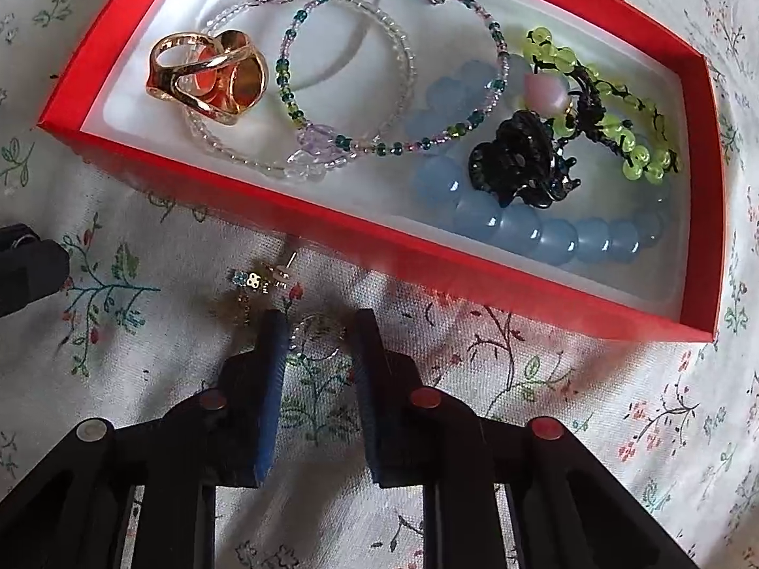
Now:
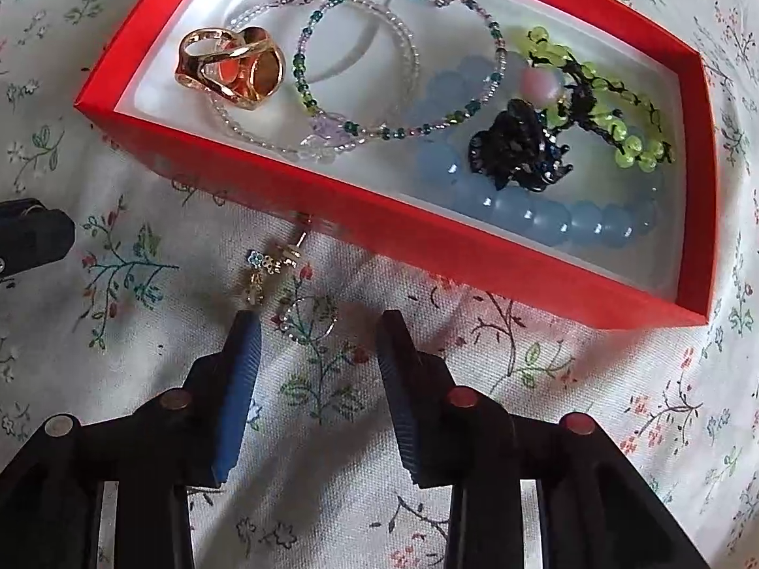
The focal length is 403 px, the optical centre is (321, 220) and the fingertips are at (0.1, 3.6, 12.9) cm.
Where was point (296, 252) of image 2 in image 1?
[284, 273]
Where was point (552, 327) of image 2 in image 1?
[551, 339]
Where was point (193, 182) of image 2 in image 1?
[171, 198]
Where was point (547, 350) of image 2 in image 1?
[546, 363]
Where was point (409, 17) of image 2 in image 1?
[401, 16]
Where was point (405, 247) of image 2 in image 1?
[401, 267]
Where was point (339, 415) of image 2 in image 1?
[336, 437]
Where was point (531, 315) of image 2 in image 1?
[529, 327]
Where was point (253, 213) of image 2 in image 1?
[236, 229]
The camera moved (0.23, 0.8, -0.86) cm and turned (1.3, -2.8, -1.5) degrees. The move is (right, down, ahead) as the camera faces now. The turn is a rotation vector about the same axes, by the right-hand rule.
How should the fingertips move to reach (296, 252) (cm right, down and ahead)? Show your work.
Same point in image 1: (284, 273)
Lens distortion: small
Without the rotation = (284, 273) rotated by (-1.3, 2.8, 1.5) degrees = (302, 281)
Shift in y = 281 - 252 = 29 px
Pixels from centre = 281 - 220 = 61 px
Depth = (focal length · move down - pixels from centre · move ahead) / shift = (403 · 0.8 - 61 · (-0.86)) / 29 = (322.4 - (-52.46)) / 29 = 374.86 / 29 = 12.9 cm
Right of the camera = (x - centre x) · depth / focal length = (296 - 321) · 12.9 / 403 = -0.8 cm
Down from the camera = (y - centre y) · depth / focal length = (252 - 220) · 12.9 / 403 = 1.0 cm
Offset = (right, down, depth) - fingertips = (-0.8, 1.0, 12.9) - (0.1, 3.6, 12.9) = (-0.9, -2.6, 0.0) cm
Would closing now pinch that exact spot? no
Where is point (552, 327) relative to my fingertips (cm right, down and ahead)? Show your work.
Same point in image 1: (551, 339)
Lens distortion: too large to triangulate
Depth ≈ 12.1 cm
Right of the camera ≈ 8.1 cm
Down from the camera ≈ 3.8 cm
Offset = (right, down, depth) - fingertips = (8.1, 3.8, 12.1) - (0.1, 3.6, 12.9) = (8.0, 0.2, -0.8) cm
Would closing now pinch that exact spot? no
